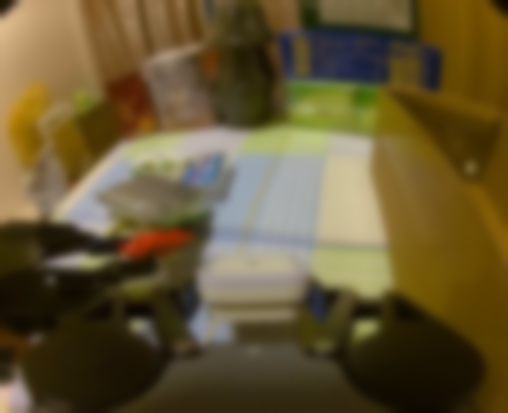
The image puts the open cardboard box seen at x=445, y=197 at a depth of 9.4 centimeters.
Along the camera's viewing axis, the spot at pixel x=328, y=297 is 9.3 centimeters out.
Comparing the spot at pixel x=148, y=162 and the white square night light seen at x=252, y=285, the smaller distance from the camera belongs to the white square night light seen at x=252, y=285.
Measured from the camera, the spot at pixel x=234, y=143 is 40.1 centimeters away.
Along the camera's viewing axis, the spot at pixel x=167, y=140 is 46.0 centimeters out.
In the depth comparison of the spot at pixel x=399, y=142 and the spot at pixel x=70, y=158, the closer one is the spot at pixel x=399, y=142.
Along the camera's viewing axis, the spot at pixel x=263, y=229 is 25.2 centimeters out.
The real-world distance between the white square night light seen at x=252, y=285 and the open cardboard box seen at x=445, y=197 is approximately 10.9 centimeters.
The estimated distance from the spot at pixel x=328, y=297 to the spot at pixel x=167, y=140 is 46.8 centimeters.
